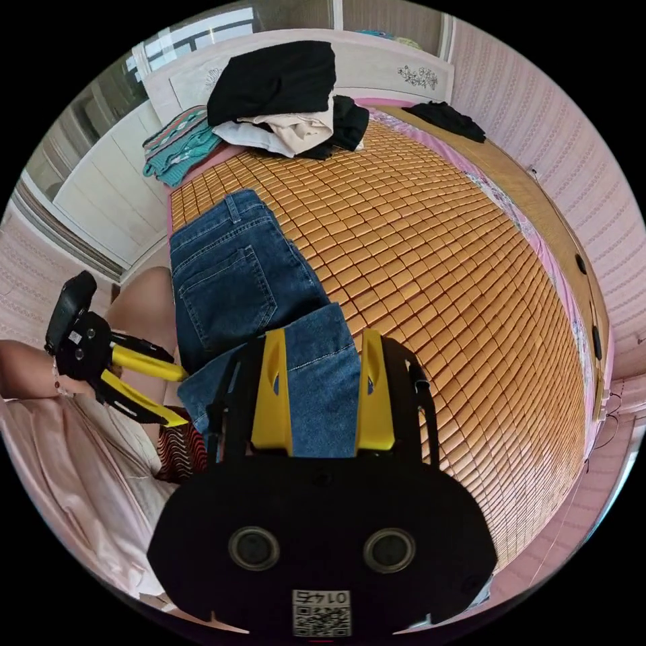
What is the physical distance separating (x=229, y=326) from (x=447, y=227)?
19.01 inches

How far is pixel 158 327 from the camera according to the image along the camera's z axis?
302 mm

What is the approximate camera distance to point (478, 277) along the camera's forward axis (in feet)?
1.004

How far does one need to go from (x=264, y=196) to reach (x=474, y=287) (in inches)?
19.47

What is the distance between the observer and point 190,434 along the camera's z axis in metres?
0.365

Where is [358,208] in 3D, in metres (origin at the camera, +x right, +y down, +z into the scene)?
(0.070, -0.248, 0.342)

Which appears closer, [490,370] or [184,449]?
[490,370]

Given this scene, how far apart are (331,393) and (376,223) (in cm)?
32.5

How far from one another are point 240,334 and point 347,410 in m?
0.181

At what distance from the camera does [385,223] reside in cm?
33.6

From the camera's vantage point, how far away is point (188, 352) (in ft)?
0.833

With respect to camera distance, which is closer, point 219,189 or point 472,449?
point 472,449

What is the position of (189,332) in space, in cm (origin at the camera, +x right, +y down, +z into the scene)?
(-21.7, 0.7, 25.6)

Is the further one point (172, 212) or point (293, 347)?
point (172, 212)

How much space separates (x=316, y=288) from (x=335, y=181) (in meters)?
0.307

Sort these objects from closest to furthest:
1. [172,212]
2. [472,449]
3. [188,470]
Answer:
[472,449]
[188,470]
[172,212]

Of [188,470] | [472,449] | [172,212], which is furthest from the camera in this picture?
[172,212]

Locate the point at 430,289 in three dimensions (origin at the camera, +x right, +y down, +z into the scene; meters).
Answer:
(0.189, -0.069, 0.302)

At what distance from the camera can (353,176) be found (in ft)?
1.211

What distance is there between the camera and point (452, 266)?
312 mm

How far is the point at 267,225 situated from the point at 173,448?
0.511 m

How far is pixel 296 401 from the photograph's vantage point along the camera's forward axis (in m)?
0.234

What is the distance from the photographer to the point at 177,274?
262 mm
